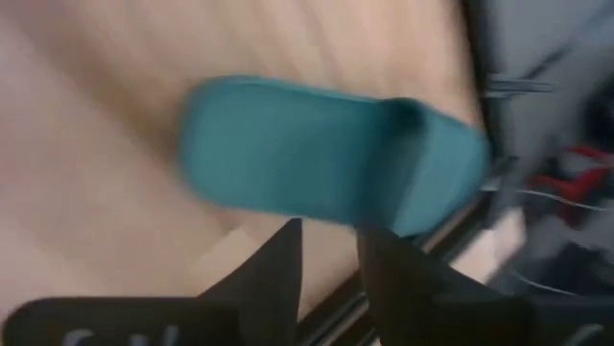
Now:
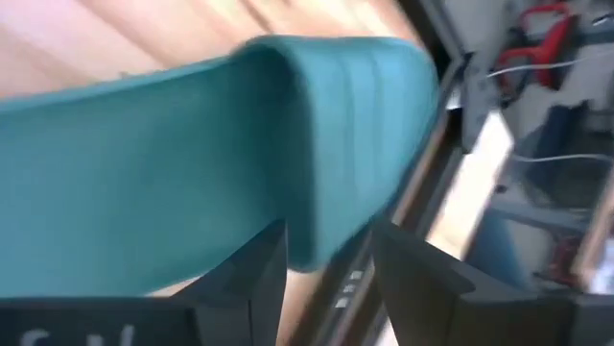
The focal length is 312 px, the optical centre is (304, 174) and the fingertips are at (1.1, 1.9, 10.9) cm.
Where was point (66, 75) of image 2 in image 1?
[294, 71]
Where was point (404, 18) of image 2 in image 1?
[480, 116]
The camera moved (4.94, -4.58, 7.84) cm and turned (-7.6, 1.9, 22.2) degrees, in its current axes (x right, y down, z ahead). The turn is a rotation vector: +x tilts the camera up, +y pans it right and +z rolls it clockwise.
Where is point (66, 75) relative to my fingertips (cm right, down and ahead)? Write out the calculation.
Same point in image 1: (294, 71)
Lens distortion: small
Without the rotation = (294, 71) rotated by (7.6, -1.9, -22.2) degrees = (234, 38)
Shift in x = 234 − 66 = 168 px
Pixels from centre = 234 − 304 = -70 px
Depth = (focal length × move right − pixels from centre × move ahead) ÷ shift = (312 × 4.94 − (-70) × 7.84) ÷ 168 = (1541.28 − (-548.8)) ÷ 168 = 2090.08 ÷ 168 = 12.4 cm
Right of the camera ≈ -9.6 cm
Down from the camera ≈ -4.0 cm
From the fingertips = (right, down, depth) − fingertips = (-9.6, -4.0, 12.4) − (1.1, 1.9, 10.9) = (-10.7, -5.9, 1.5) cm
Between the fingers? no
